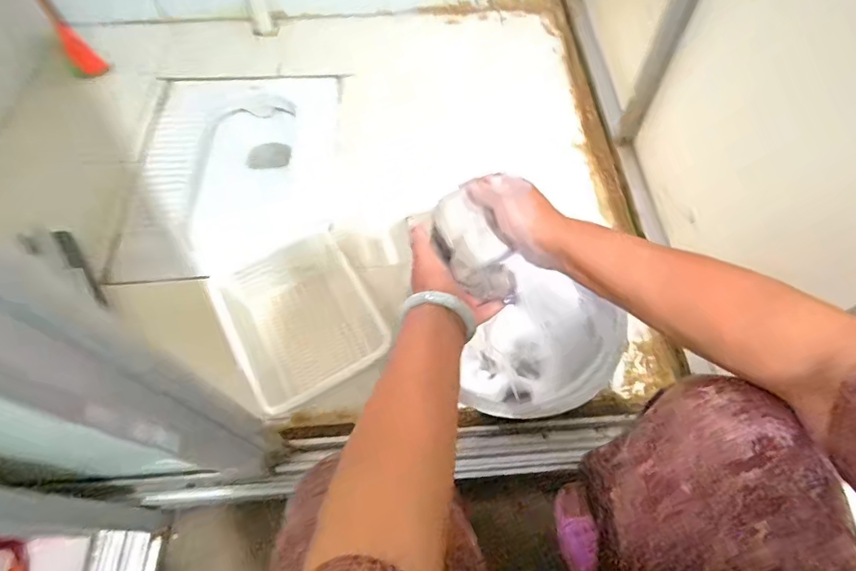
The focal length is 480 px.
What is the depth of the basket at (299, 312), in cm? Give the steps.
Opposite edges: (268, 255), (334, 387)
True size ≈ 25.6 cm
Size in the image = √((334 − 268)² + (387 − 255)²) = 148 px
Depth = focal length × true size ÷ size in the image = 480 × 25.6 ÷ 148 = 83.0 cm
